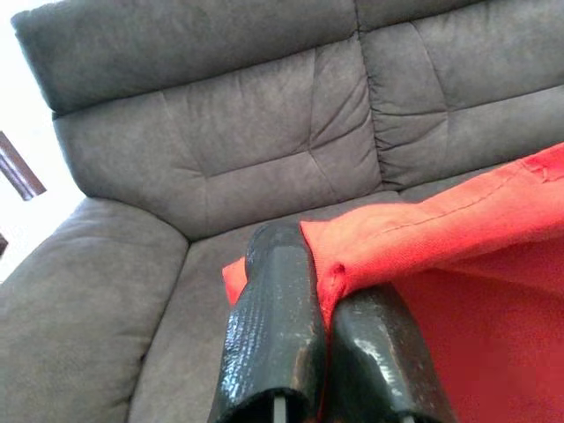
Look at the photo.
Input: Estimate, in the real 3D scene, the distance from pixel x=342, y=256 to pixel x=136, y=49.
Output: roughly 741 mm
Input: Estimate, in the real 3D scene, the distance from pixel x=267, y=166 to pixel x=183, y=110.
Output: roughly 203 mm
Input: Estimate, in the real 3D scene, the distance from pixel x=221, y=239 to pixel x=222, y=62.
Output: roughly 357 mm
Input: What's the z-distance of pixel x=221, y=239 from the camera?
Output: roughly 754 mm
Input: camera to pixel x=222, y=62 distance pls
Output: roughly 696 mm
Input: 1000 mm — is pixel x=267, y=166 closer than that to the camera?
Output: yes
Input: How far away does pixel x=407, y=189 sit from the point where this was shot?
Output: roughly 763 mm
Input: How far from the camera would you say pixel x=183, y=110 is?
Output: roughly 721 mm
